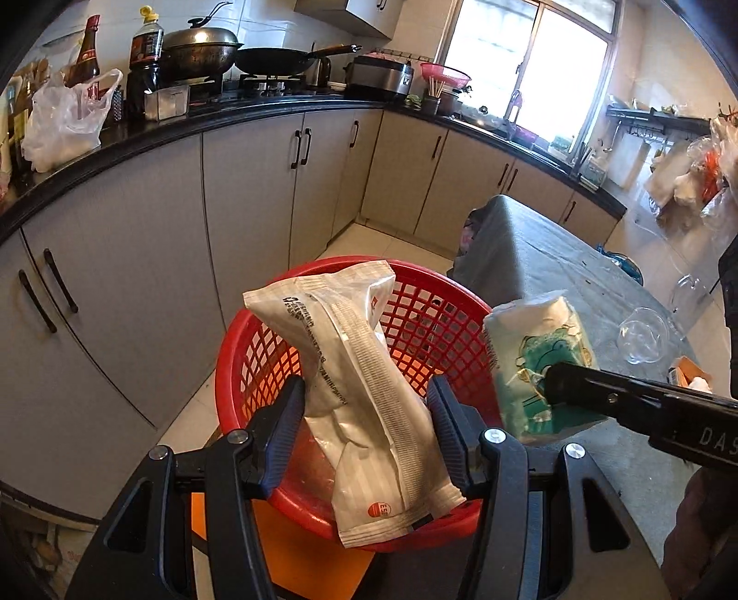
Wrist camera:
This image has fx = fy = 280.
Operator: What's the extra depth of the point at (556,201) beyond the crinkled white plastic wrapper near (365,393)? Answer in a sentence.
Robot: The difference in camera distance, the point at (556,201) minus the crinkled white plastic wrapper near (365,393), is 1.069 meters.
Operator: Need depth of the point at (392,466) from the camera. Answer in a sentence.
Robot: The photo places the point at (392,466) at a depth of 0.094 meters.
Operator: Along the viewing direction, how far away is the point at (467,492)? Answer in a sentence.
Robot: The photo places the point at (467,492) at a depth of 0.061 meters.
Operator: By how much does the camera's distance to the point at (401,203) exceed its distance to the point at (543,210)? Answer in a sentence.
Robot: Depth-wise, the point at (401,203) exceeds the point at (543,210) by 0.312 meters.
